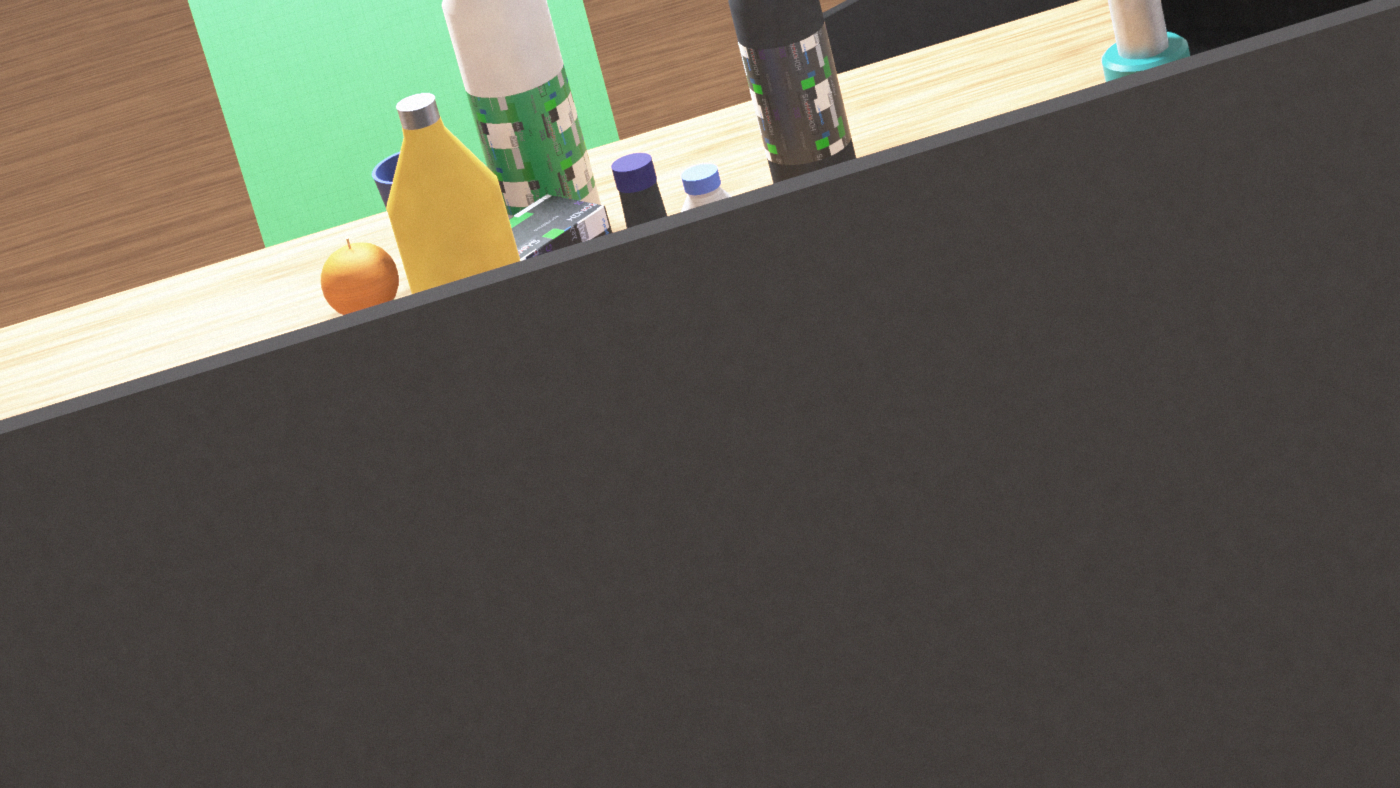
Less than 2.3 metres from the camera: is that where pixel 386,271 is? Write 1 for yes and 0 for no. 0
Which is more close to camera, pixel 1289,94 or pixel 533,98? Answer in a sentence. From the camera's viewpoint, the closer of pixel 1289,94 and pixel 533,98 is pixel 1289,94.
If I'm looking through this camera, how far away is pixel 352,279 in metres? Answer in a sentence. The range from the camera to pixel 352,279 is 3.34 metres.
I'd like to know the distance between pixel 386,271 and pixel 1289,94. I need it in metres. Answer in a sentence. The estimated distance from pixel 1289,94 to pixel 386,271 is 1.13 metres.
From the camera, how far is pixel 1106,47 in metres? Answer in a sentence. Pixel 1106,47 sits 3.53 metres from the camera.
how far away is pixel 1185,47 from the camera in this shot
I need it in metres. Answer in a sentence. The range from the camera to pixel 1185,47 is 3.41 metres.
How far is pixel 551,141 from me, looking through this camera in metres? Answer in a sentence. The estimated depth of pixel 551,141 from the camera is 3.36 metres.
